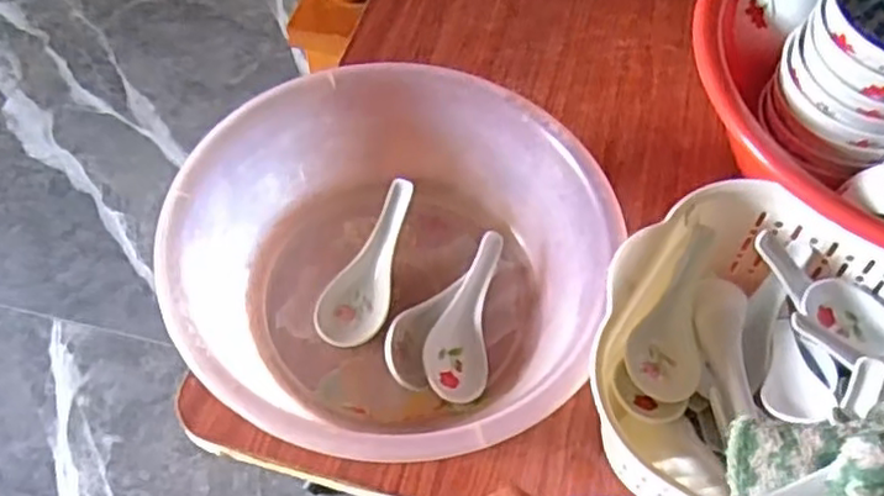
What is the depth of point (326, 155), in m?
0.481
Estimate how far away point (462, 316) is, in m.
0.522
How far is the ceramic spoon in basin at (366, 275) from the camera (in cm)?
54.9
